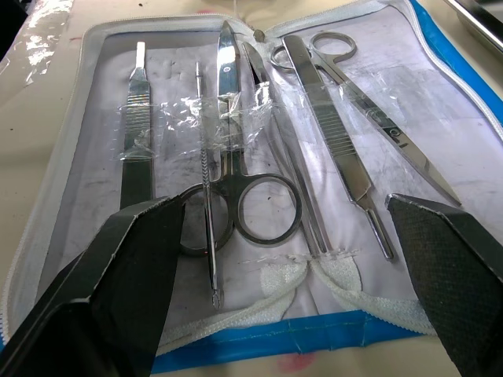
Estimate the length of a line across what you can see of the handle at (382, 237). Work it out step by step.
Physical size ≈ 1.7 cm
Edge pixels: (369, 209), (392, 258)
Size in the image = sqrt((392 - 369)^2 + (258 - 209)^2) = 54 px
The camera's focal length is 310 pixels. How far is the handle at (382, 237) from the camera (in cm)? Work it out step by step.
Depth = focal length * physical size / size in the image = 310 * 1.7 / 54 = 9.8 cm
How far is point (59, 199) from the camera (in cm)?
10.7
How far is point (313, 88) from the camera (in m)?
0.139
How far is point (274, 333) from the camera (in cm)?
8.2
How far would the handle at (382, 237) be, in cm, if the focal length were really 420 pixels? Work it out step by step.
Depth = focal length * physical size / size in the image = 420 * 1.7 / 54 = 13.2 cm
